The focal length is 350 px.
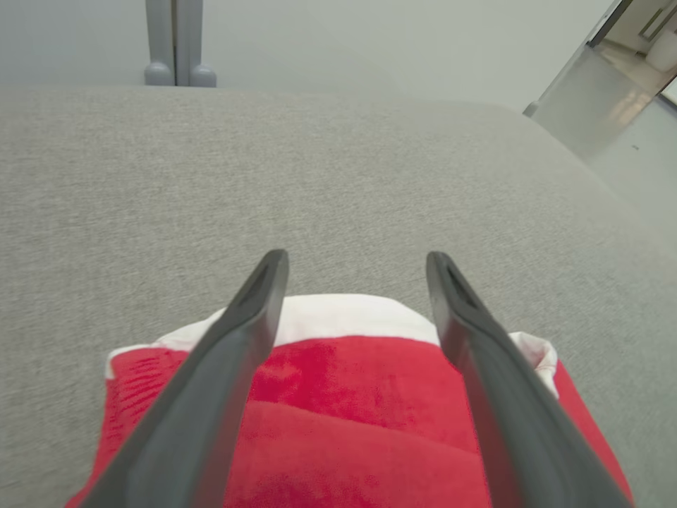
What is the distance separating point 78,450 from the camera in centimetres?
13.6

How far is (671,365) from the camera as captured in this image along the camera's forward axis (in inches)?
11.41

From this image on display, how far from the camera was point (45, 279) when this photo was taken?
6.61 inches

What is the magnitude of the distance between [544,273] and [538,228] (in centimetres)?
6.2

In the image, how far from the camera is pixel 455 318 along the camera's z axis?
8.1cm

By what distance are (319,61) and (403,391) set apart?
25.97 inches

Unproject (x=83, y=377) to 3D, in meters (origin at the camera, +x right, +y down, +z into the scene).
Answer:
(-0.110, 0.053, 0.150)

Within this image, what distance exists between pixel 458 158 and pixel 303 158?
18.3 centimetres

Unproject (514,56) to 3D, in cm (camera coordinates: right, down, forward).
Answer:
(44.3, -50.0, 83.1)

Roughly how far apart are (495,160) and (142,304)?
15.09 inches

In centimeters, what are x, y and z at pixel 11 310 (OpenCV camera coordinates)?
(-14.9, 2.6, 15.5)

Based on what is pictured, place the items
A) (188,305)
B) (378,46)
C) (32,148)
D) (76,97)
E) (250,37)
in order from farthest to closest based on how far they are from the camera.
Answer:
(378,46), (250,37), (76,97), (32,148), (188,305)

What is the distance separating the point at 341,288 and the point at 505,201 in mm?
224

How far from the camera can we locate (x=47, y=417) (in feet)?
0.453

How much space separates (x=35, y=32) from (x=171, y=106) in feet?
1.160

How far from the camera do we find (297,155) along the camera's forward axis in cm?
28.5

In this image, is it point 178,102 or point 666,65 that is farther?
point 666,65

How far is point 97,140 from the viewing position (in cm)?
23.2

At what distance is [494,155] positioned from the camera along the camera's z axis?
405 millimetres

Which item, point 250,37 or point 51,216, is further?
point 250,37

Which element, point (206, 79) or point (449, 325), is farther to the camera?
point (206, 79)

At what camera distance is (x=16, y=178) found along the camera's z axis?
19.5cm

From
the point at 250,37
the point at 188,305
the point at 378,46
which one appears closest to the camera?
the point at 188,305
